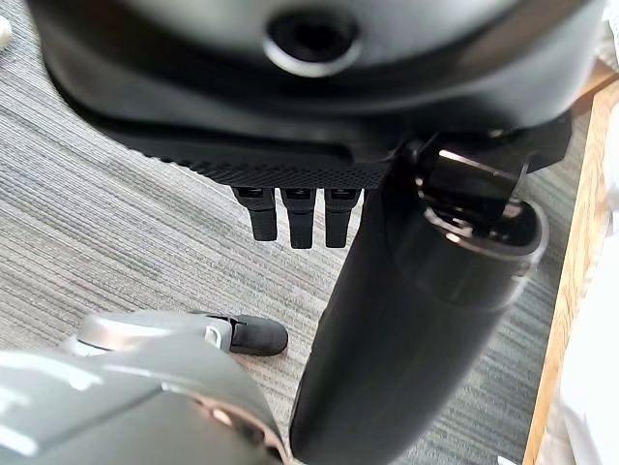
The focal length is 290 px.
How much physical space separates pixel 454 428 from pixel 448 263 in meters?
0.760

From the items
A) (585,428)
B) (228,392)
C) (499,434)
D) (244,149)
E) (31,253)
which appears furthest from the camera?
(499,434)

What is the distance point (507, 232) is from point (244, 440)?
4.26 inches

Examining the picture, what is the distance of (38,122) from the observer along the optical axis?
0.559 meters

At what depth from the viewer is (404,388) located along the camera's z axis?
0.251ft

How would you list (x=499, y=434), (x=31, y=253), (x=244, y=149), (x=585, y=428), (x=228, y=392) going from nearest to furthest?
(x=244, y=149)
(x=228, y=392)
(x=585, y=428)
(x=31, y=253)
(x=499, y=434)

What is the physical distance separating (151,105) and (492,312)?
8.1 centimetres

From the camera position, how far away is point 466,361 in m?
0.072

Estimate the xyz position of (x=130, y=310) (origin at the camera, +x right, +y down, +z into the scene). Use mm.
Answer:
(-360, 124, 547)

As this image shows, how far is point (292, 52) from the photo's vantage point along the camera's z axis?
0.046 m

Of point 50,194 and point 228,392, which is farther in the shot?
point 50,194

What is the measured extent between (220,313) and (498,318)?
0.582 meters

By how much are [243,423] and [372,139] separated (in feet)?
0.356

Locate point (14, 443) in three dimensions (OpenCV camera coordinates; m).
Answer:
(-0.077, 0.050, 0.070)

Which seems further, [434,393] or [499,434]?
[499,434]

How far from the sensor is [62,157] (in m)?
0.560

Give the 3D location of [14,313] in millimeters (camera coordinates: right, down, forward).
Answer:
(-536, 121, 502)

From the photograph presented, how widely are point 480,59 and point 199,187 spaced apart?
0.639 meters

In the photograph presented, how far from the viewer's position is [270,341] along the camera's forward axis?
0.576 metres

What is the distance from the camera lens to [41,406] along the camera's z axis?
0.086 m

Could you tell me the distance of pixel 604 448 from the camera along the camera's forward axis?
250 mm

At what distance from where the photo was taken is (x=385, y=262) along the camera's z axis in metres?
0.070

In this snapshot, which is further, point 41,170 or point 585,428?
point 41,170
